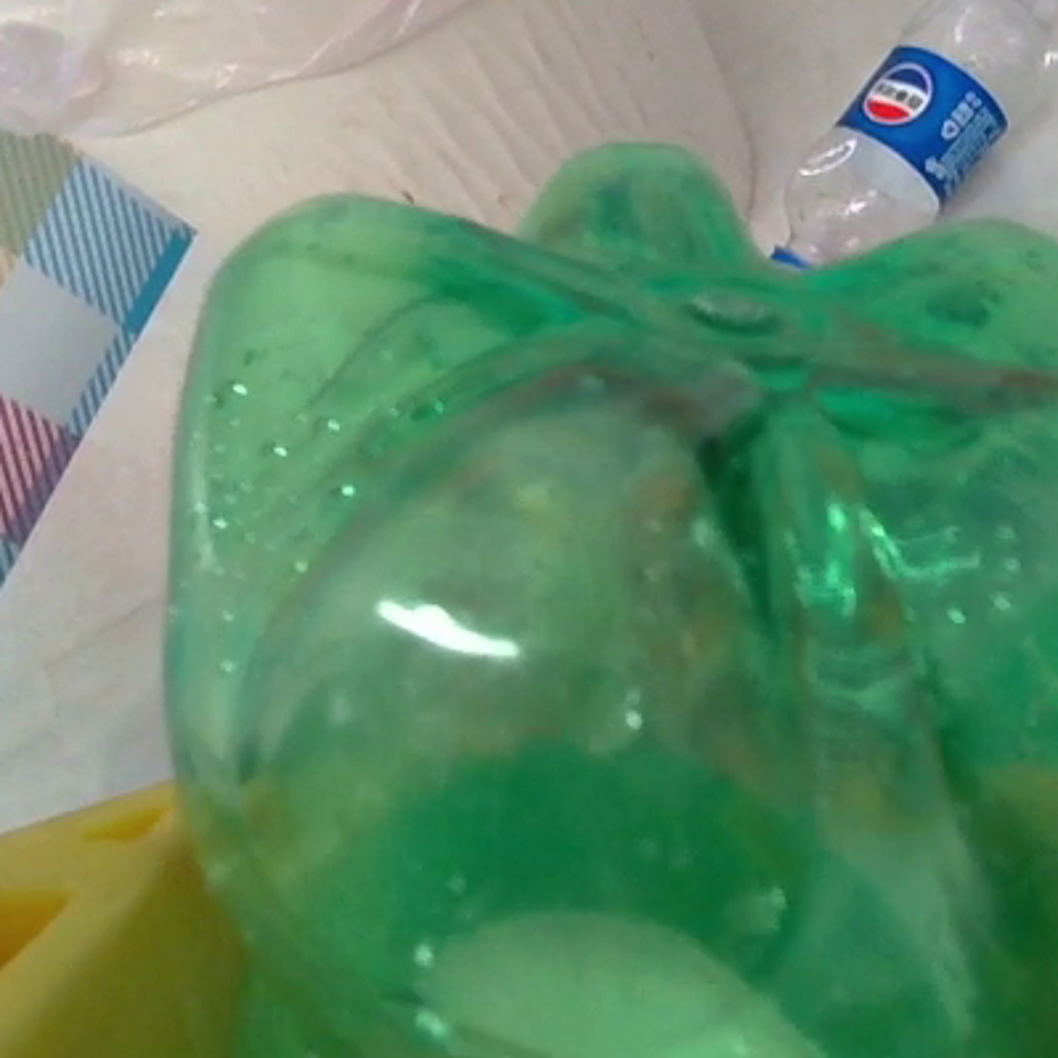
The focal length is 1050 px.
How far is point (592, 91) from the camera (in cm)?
38.4
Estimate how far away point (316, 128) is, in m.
0.34
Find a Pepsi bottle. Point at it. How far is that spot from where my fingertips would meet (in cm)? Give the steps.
Where the fingertips would meet: at (608, 826), depth ≈ 9.3 cm
Pepsi bottle: at (971, 59), depth ≈ 40.5 cm
Forward = object depth - fingertip depth = 40.5 - 9.3 = 31.2 cm
Right of the fingertips ≈ 14.7 cm
Down from the fingertips ≈ -18.1 cm
Straight-line distance = √(forward² + right² + down²) = √(31.2² + 14.7² + (-18.1)²) = 39.0 cm
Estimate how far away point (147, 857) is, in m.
0.07
